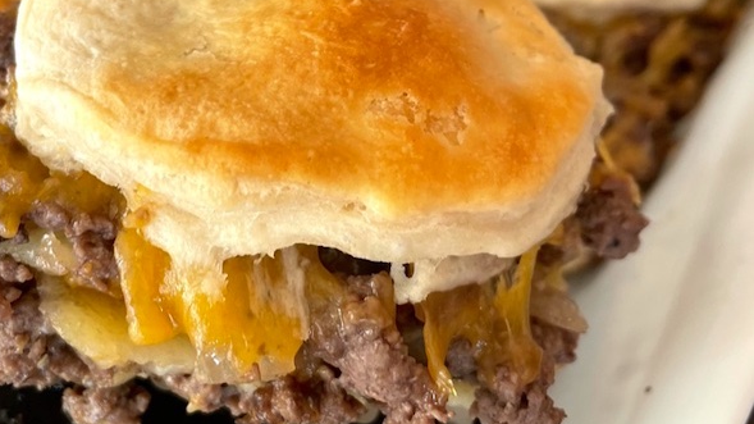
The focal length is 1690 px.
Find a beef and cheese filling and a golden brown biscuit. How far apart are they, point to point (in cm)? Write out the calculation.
Beef and cheese filling: pixel (243, 328), depth ≈ 23.6 cm
Golden brown biscuit: pixel (297, 77), depth ≈ 23.5 cm
Difference across the image ≈ 3.6 cm
Depth difference = 23.6 − 23.5 = 0.1 cm
Straight-line distance = √(difference across the image² + depth difference²) = √(3.6² + 0.1²) = 3.6 cm
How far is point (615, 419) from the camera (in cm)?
26.7
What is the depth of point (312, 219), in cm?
23.1
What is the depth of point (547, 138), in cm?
24.1
